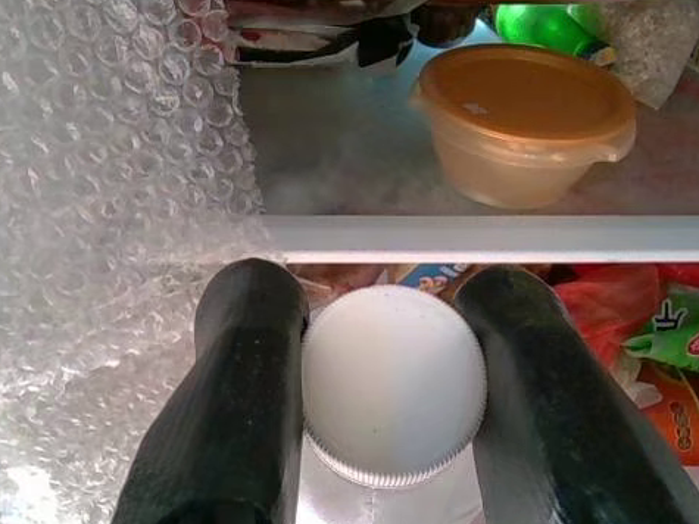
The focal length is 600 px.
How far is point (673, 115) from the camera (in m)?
0.464
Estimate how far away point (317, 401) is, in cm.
8.3
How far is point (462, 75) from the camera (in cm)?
37.5
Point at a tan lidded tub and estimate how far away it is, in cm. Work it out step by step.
Location: (521, 118)
Edges: (430, 126), (636, 126)
Span in the image = 636 − 430 = 206 px
Physical span ≈ 11.9 cm
Distance = focal length × physical span ÷ span in the image = 600 × 11.9 ÷ 206 = 34.7 cm
